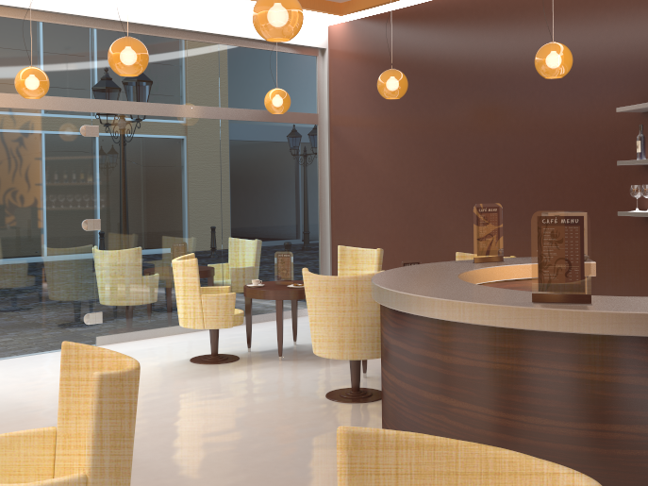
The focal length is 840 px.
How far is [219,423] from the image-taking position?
5.96 metres

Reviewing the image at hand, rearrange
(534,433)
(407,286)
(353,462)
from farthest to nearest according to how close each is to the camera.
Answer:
(407,286)
(534,433)
(353,462)

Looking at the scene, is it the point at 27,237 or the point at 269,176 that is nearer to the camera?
the point at 27,237

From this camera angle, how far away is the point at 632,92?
23.3 feet

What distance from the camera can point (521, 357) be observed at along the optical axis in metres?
3.75

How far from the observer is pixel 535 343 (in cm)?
370

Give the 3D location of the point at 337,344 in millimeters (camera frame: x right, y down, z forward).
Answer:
(100, 764, 6340)

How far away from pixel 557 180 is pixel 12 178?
5.39 meters

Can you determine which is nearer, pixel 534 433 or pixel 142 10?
pixel 534 433

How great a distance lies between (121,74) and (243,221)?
4.29 m

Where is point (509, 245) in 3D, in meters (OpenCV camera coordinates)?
(1.94, 0.03, 8.74)

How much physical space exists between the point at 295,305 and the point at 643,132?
12.7ft

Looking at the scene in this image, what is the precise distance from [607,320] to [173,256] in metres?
6.78

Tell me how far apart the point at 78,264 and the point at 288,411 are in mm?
3658

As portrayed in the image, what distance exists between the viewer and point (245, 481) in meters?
4.77

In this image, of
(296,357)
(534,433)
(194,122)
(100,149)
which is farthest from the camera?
(194,122)

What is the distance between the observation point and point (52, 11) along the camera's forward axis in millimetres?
8481

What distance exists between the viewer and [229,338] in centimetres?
939

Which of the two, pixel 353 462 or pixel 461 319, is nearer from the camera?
pixel 353 462

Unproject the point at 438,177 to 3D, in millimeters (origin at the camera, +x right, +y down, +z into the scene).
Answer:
(1312, -749, 9577)

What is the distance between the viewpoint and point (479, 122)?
29.6 feet

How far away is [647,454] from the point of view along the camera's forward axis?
11.6 feet

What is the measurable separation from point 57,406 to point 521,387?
4.08 metres
